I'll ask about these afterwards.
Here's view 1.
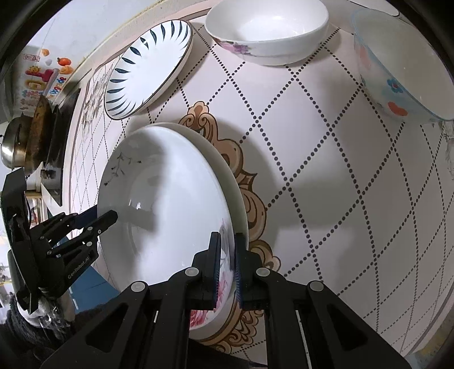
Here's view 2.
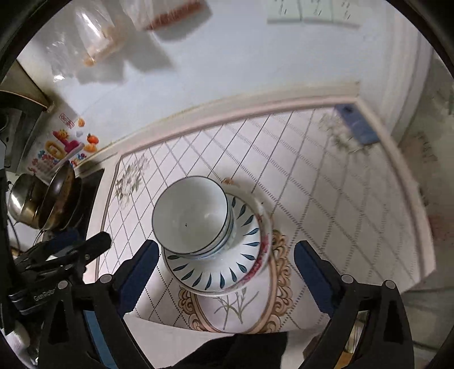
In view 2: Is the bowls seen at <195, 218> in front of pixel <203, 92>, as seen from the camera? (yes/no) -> yes
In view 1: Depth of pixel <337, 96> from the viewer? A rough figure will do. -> 118 millimetres
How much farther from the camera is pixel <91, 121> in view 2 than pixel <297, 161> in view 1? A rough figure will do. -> 321 millimetres
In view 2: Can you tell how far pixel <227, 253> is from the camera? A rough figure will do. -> 287 millimetres
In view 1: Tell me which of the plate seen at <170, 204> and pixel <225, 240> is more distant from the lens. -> the plate seen at <170, 204>
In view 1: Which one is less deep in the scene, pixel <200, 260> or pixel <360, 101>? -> pixel <200, 260>
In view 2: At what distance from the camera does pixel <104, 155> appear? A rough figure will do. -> 605 millimetres
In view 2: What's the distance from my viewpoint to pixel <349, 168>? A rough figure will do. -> 310 millimetres
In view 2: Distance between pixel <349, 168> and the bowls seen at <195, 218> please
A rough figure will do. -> 334 millimetres
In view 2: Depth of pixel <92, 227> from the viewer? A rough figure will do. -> 466 millimetres
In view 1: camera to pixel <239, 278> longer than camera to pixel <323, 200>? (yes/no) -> no
